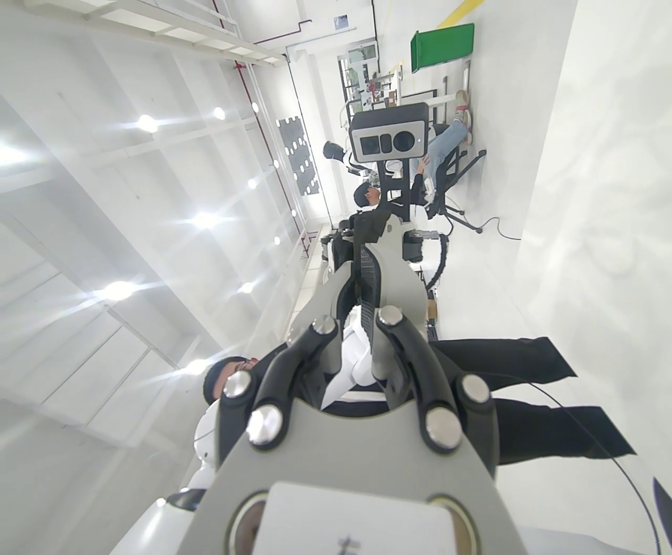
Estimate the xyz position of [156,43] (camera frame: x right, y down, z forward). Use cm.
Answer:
(-330.8, -358.2, 387.1)

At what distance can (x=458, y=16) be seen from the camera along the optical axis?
2.080 metres

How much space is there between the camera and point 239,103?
5.507 m

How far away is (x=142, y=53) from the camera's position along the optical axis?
3.713 metres

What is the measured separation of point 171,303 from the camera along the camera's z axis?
146.70 inches

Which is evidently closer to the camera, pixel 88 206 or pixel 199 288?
pixel 88 206

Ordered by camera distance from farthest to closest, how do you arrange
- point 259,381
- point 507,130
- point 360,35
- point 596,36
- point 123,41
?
point 360,35, point 123,41, point 507,130, point 596,36, point 259,381

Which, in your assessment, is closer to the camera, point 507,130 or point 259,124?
point 507,130

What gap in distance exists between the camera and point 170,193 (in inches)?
153.94

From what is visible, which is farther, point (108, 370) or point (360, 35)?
point (360, 35)

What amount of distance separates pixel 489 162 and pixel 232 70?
643.0 centimetres

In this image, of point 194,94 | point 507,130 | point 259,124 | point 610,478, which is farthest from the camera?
point 259,124

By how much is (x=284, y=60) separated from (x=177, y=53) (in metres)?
2.274

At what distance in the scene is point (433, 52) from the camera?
74.05 inches

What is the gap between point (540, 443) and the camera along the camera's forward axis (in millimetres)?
710

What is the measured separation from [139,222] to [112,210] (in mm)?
313

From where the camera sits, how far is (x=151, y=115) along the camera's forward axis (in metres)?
3.727

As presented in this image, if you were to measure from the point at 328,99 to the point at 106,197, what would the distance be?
485.1 cm

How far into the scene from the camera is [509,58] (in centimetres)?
148.6

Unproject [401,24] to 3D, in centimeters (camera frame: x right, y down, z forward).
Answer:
(70.6, -366.5, 366.4)

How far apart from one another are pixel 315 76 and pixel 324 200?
2.948 metres

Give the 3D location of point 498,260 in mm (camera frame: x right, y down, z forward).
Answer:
(1166, 11, 1910)

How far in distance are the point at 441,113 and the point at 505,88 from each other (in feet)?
4.084
